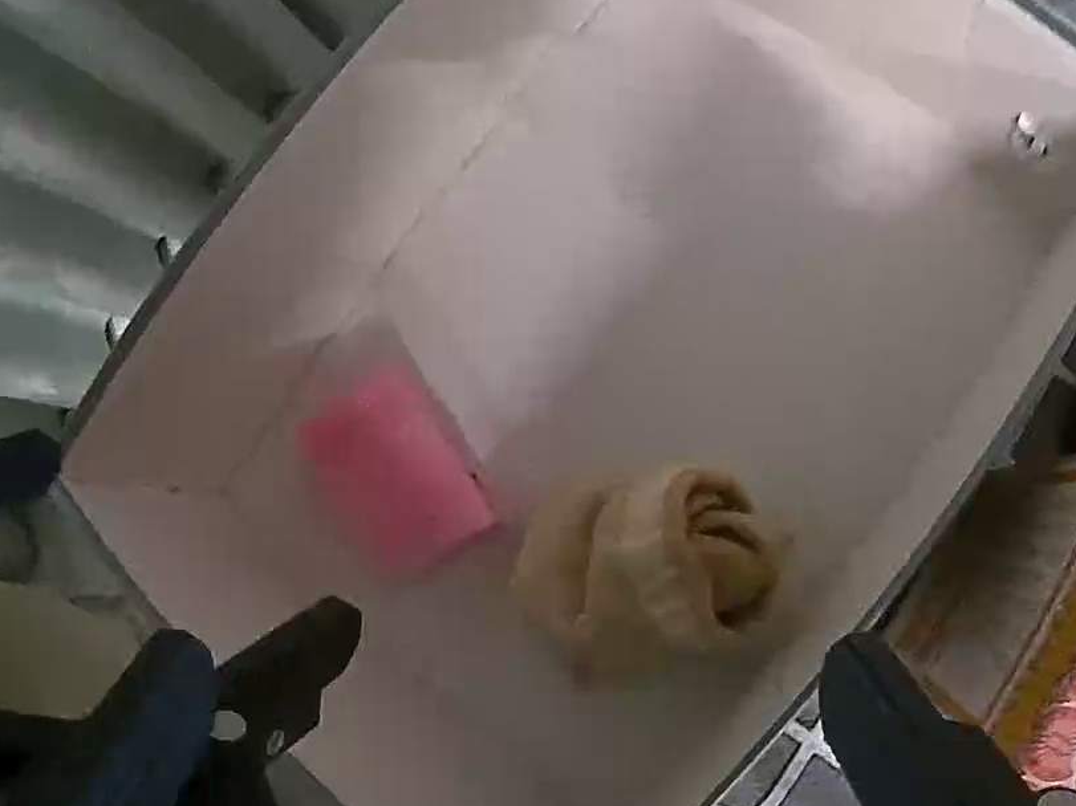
Q1. How wide should I open the fingers to get around the pink foam block at <385, 459>, in cm? Format: JSON
A1. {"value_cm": 5.0}

Q2. How far into the scene is the pink foam block at <385, 459>, counting from the camera, in cm? Format: JSON
A2. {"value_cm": 27.4}

